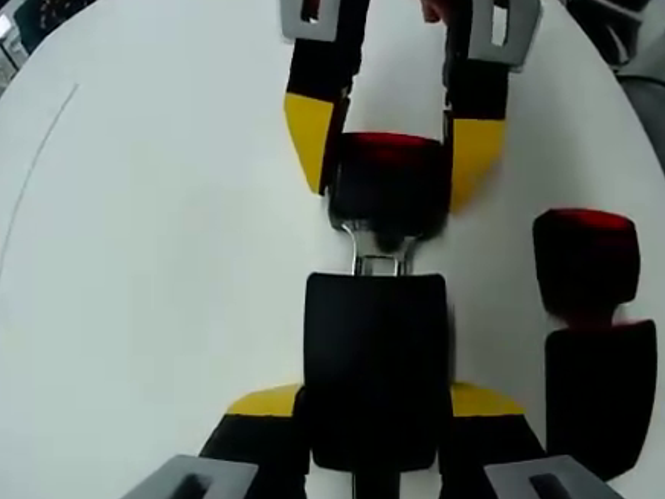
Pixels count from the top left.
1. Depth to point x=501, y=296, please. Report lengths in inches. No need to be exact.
roughly 5 inches
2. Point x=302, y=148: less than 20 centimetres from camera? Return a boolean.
true
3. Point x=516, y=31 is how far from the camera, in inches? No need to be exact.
roughly 3 inches
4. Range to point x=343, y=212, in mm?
roughly 138 millimetres
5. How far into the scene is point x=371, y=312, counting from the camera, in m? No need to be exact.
roughly 0.10 metres
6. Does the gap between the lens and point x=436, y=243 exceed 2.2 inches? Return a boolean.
true
